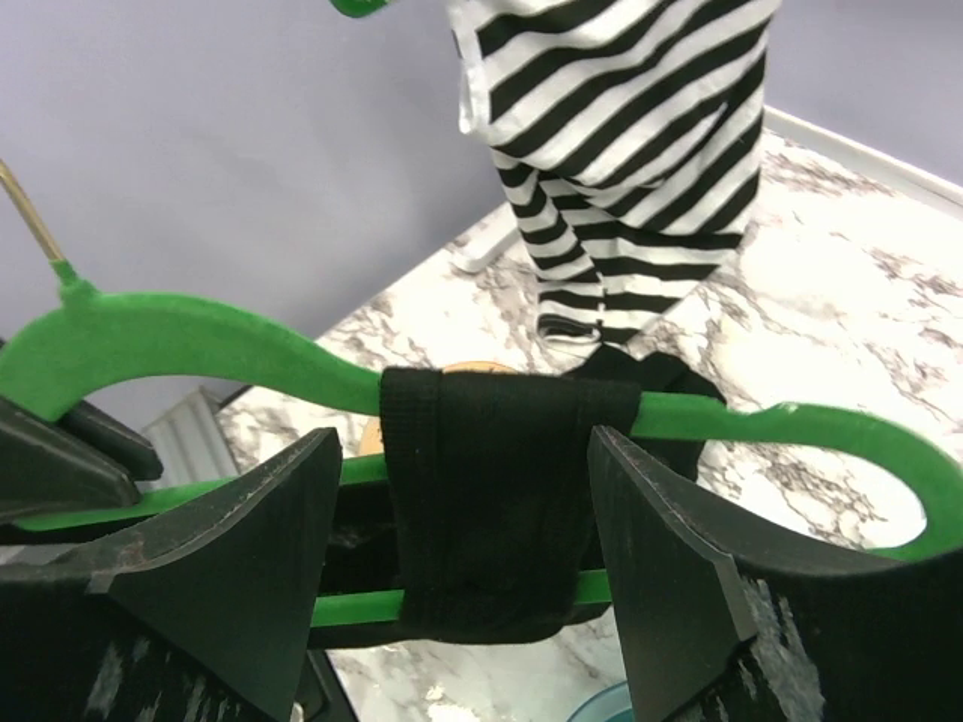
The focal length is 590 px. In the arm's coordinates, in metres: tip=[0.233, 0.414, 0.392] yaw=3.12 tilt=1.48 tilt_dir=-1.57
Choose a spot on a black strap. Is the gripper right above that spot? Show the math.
Black strap: pixel (482, 513)
Where the gripper would land: (461, 442)
Offset right in the image: about -0.002 m
Offset up in the image: about -0.010 m
Image right, in the arm's axes = (cos(yaw), sin(yaw)) = (cos(3.12), sin(3.12)) = (-1.000, 0.022)
Image up, in the arm's axes = (-sin(yaw), cos(yaw)) = (-0.022, -1.000)
Move = offset right * image right + offset up * image up = -0.002 * (-1.000, 0.022) + (-0.010) * (-0.022, -1.000) = (0.002, 0.010) m
Target = tip + move = (0.233, 0.414) + (0.002, 0.010) = (0.235, 0.424) m
Distance to move = sqrt(0.002^2 + 0.010^2) = 0.010 m
Lined up (within 0.02 m)? 0.010 < 0.02, so yes
